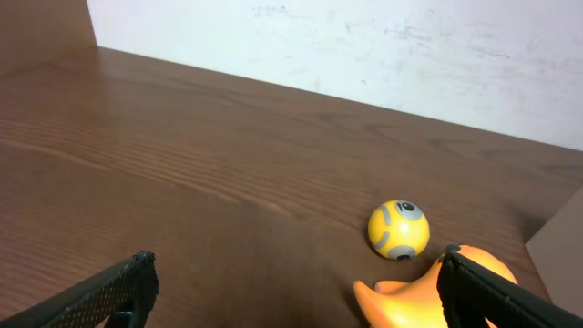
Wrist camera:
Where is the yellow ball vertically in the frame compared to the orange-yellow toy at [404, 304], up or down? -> Up
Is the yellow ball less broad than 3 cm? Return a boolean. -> False
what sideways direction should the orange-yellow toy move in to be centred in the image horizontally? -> Left
